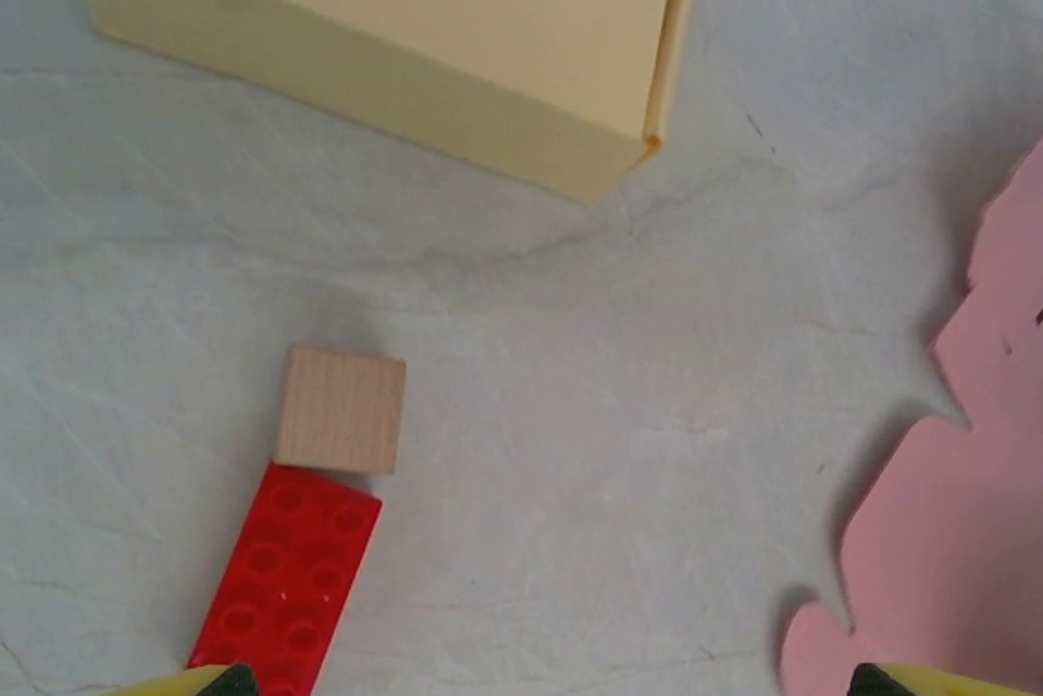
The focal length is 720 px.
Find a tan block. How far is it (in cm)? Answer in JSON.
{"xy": [342, 395], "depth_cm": 18.1}
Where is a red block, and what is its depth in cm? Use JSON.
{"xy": [305, 537], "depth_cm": 18.6}
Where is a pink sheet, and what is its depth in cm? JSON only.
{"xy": [994, 538], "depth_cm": 30.4}
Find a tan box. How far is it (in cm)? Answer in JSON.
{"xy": [538, 83], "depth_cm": 18.9}
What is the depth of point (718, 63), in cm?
25.8
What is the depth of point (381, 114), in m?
0.21
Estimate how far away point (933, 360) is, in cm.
29.3
